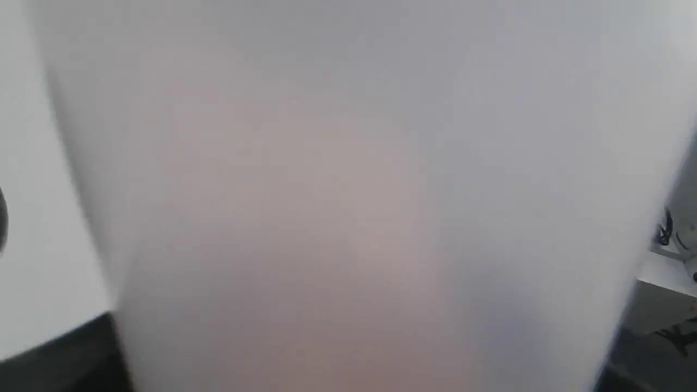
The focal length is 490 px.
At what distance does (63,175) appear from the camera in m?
0.315

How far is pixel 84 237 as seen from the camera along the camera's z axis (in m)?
0.309

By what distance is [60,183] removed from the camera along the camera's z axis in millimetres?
314

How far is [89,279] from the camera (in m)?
0.297

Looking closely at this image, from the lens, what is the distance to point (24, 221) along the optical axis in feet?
0.955
